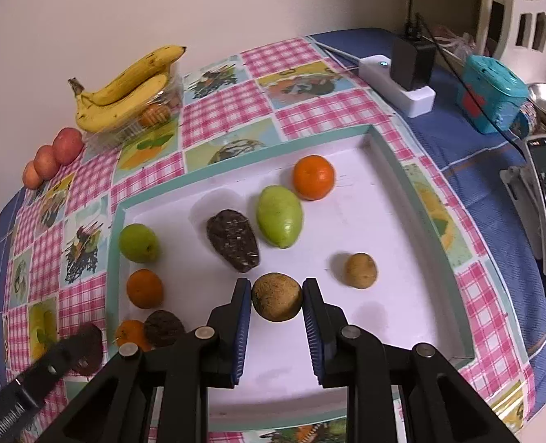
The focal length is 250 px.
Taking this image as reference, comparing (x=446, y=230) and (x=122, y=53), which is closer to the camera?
(x=446, y=230)

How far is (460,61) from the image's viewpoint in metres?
0.296

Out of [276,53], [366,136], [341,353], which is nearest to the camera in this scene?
[341,353]

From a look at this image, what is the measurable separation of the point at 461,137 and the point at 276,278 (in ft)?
0.930

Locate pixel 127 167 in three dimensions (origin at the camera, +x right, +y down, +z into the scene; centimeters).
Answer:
(-20.9, -7.7, 31.1)

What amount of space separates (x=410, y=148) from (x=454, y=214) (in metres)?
0.087

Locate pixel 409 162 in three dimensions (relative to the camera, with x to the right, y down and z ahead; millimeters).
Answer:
(142, -62, 229)

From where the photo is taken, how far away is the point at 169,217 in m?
0.256

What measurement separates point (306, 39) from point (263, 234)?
0.411 meters

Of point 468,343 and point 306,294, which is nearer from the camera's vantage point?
point 306,294

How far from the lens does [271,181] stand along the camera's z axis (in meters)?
0.249

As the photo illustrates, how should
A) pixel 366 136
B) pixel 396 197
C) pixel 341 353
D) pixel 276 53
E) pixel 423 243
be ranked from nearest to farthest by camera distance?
pixel 341 353
pixel 423 243
pixel 396 197
pixel 366 136
pixel 276 53

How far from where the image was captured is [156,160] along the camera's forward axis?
299 millimetres

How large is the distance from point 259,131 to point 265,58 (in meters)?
0.211

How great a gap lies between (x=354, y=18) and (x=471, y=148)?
39.1 centimetres

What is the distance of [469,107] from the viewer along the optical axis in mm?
229

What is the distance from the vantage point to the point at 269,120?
0.284m

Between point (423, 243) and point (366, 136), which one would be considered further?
point (366, 136)

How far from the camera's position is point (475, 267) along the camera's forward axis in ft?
0.548

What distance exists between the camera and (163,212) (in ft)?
0.861

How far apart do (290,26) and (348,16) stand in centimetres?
13.2

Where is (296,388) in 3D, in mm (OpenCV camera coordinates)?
(18, 127, 159)

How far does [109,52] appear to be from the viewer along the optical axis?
0.325 m
